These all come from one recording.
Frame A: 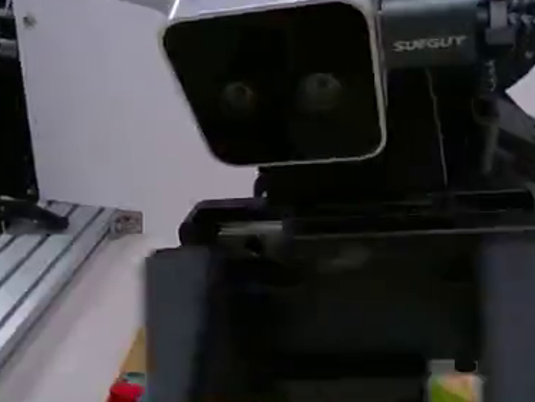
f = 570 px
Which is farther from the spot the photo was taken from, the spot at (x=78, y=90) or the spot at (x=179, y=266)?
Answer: The spot at (x=78, y=90)
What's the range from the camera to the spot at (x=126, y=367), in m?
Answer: 0.606 m
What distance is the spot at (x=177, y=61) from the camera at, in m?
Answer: 0.115 m
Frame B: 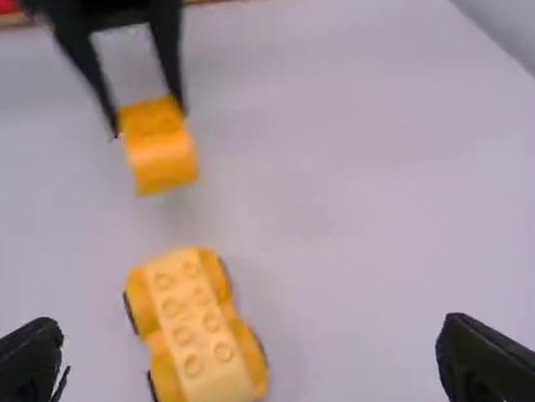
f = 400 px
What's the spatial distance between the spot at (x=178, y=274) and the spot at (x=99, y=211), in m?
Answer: 0.101 m
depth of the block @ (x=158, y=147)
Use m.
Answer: 0.191 m
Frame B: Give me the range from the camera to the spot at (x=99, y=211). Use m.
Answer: 0.281 m
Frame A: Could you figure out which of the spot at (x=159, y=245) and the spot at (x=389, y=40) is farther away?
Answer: The spot at (x=159, y=245)
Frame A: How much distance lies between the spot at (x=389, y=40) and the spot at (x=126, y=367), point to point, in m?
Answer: 0.566 m
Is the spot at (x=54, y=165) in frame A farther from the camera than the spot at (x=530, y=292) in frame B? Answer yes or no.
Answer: Yes
